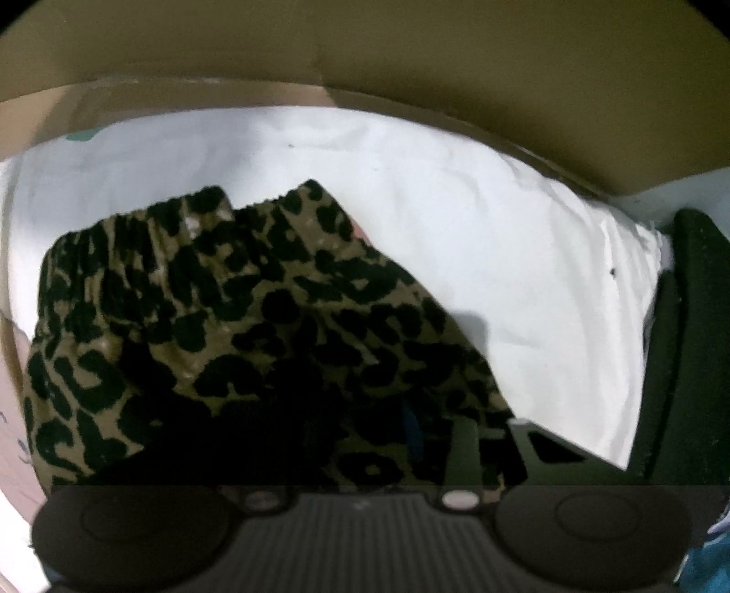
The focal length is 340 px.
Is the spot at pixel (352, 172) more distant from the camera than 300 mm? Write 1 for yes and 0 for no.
0
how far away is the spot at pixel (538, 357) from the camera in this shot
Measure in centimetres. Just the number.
15.7
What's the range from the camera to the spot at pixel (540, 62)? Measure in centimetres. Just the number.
12.5
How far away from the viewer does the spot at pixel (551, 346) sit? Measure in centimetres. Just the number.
15.6
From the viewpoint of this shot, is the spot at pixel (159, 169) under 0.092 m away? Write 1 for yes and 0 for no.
0
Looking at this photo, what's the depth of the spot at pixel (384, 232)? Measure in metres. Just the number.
0.145
